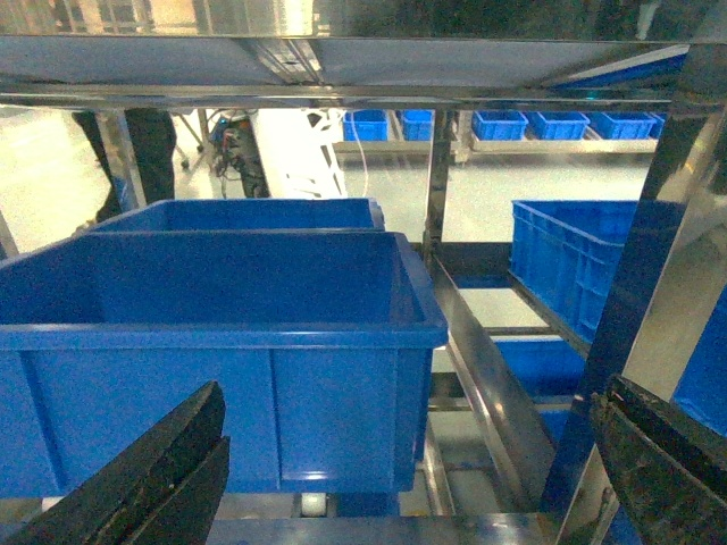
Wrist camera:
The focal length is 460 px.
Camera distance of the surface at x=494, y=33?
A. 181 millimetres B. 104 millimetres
A

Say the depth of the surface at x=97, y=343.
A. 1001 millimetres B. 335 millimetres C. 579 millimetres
B

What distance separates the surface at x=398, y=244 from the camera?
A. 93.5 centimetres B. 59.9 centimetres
B

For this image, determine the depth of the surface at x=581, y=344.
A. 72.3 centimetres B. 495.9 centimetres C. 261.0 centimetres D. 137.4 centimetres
A

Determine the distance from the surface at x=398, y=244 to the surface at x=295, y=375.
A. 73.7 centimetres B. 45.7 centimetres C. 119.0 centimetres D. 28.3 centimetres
D

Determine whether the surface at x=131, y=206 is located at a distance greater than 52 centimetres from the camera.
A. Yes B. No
A

